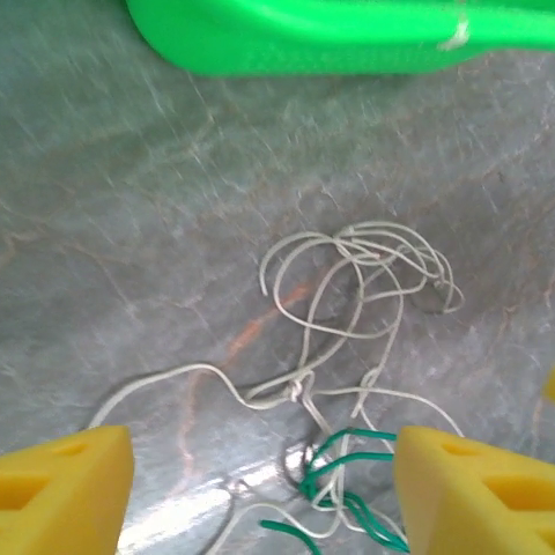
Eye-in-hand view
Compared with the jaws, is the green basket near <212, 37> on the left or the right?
left
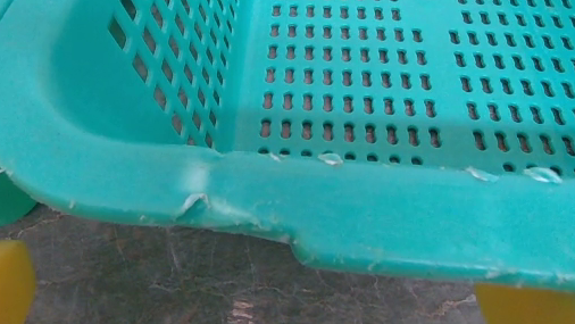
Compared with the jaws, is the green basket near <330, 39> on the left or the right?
right
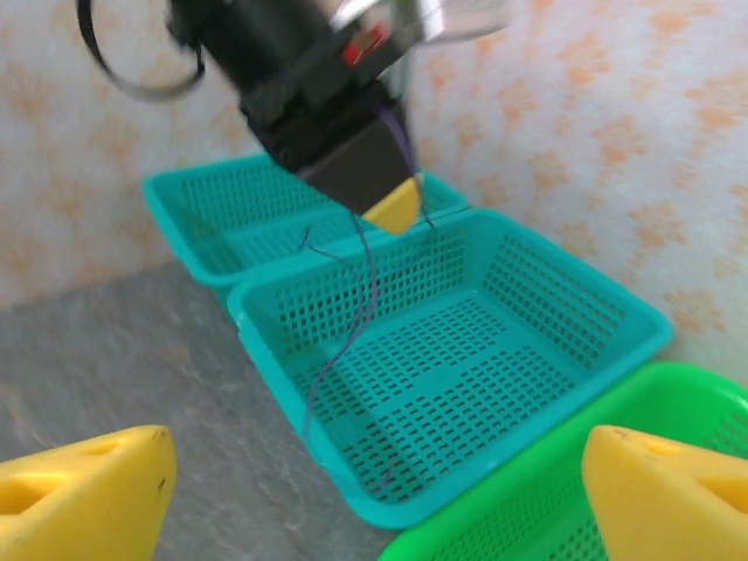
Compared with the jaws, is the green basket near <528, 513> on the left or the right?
right
